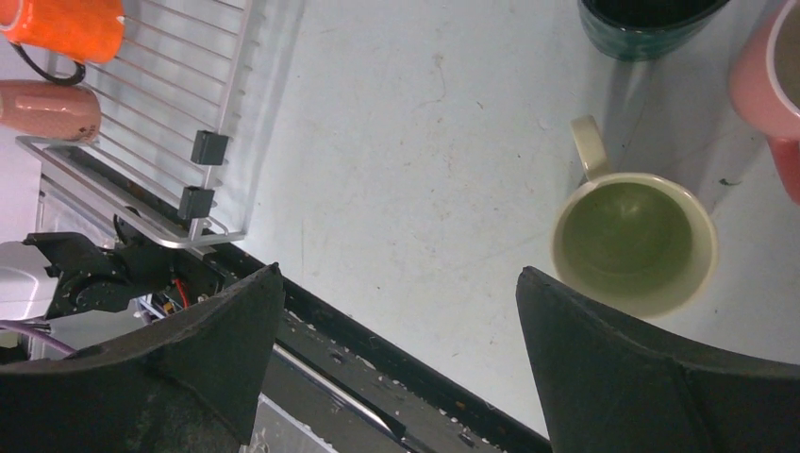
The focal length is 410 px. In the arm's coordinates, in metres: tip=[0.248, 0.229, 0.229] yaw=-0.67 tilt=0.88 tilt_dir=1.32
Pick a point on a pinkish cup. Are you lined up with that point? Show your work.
Pinkish cup: pixel (765, 75)
Spot straight below the gripper: (513, 220)
Offset right in the picture ≈ 0.133 m
Offset up in the picture ≈ 0.084 m
Picture right, in the arm's axes = (cos(yaw), sin(yaw)) = (cos(-0.67), sin(-0.67)) = (0.784, -0.621)
Picture up, in the arm's axes = (-sin(yaw), cos(yaw)) = (0.621, 0.784)
Move = offset right × picture right + offset up × picture up = 0.133 × (0.784, -0.621) + 0.084 × (0.621, 0.784) = (0.156, -0.017) m
Goal = tip + move = (0.248, 0.229) + (0.156, -0.017) = (0.404, 0.212) m
Distance to move = √(0.156² + (-0.017)²) = 0.157 m
Lined up (within 0.02 m)? 0.157 ≥ 0.02, so no
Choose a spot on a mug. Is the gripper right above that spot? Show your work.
Mug: pixel (634, 245)
Spot straight below the gripper: (513, 220)
Offset right in the picture ≈ 0.091 m
Offset up in the picture ≈ -0.016 m
Picture right, in the arm's axes = (cos(yaw), sin(yaw)) = (cos(-0.67), sin(-0.67)) = (0.784, -0.621)
Picture up, in the arm's axes = (-sin(yaw), cos(yaw)) = (0.621, 0.784)
Move = offset right × picture right + offset up × picture up = 0.091 × (0.784, -0.621) + (-0.016) × (0.621, 0.784) = (0.061, -0.069) m
Goal = tip + move = (0.248, 0.229) + (0.061, -0.069) = (0.309, 0.160) m
Distance to move = √(0.061² + (-0.069)²) = 0.092 m
Lined up (within 0.02 m)? 0.092 ≥ 0.02, so no
